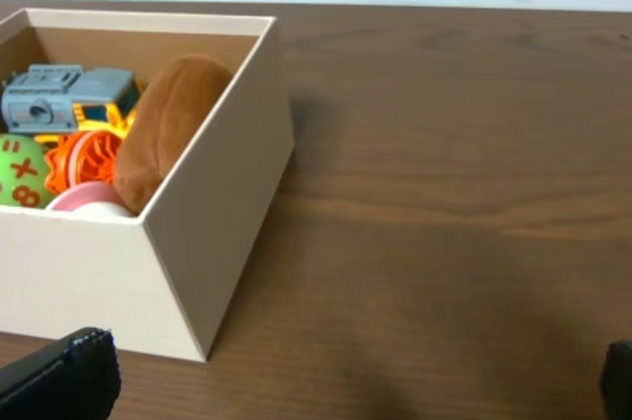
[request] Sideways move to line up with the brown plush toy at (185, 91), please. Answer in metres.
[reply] 0.098 metres to the left.
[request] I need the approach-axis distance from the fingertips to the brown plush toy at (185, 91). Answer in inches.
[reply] 8.6 inches.
